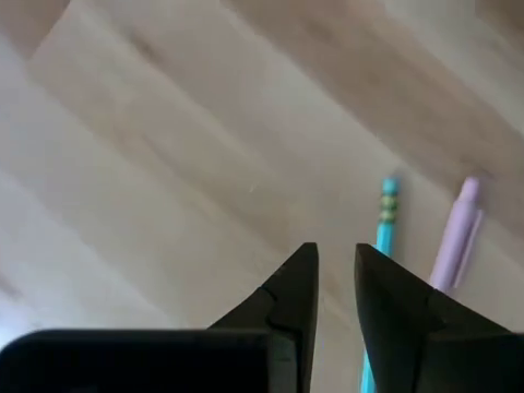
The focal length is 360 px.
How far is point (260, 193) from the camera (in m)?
0.17
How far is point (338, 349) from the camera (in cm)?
17.4
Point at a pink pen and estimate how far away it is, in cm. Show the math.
Pixel: (465, 214)
Edge pixels: (444, 230), (473, 239)
Span in the image = sqrt((473 - 444)^2 + (239 - 230)^2) = 30 px
Physical span: about 1.4 cm
Distance from the camera = focal length * physical span / span in the image = 360 * 1.4 / 30 = 16.8 cm
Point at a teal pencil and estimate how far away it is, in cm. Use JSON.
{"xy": [390, 185], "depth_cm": 16.3}
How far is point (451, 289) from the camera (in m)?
0.17
